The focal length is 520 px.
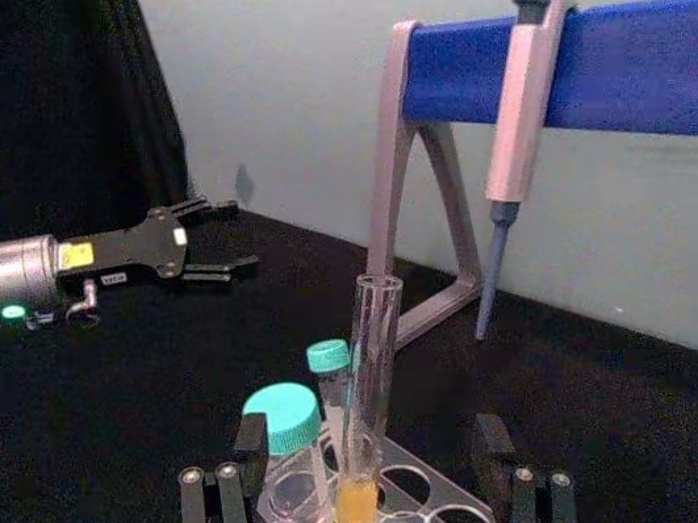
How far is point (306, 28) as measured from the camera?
2.094 feet

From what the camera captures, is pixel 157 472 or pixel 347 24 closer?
pixel 157 472

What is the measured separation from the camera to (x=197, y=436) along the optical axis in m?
0.40

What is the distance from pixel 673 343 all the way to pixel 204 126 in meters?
0.79

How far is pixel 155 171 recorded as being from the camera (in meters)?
0.99

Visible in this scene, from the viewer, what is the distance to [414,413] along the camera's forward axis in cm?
40.0

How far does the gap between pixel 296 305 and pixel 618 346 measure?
0.32 m

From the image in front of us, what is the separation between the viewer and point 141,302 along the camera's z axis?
0.63 meters

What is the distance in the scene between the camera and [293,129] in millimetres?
740

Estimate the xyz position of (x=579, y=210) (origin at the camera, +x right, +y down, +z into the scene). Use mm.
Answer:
(206, -45, 463)

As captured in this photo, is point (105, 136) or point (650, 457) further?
point (105, 136)

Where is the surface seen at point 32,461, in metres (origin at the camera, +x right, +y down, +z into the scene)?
(-0.247, 0.156, 0.397)

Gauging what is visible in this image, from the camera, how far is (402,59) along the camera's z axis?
1.298ft

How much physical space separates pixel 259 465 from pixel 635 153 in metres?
0.39

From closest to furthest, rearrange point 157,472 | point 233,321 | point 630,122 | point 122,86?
1. point 630,122
2. point 157,472
3. point 233,321
4. point 122,86

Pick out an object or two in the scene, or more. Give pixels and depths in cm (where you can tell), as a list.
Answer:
- rack (446, 522): 29.5 cm
- test tube (371, 369)

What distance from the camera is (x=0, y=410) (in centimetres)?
46.3

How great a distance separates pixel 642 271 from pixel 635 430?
0.490 ft
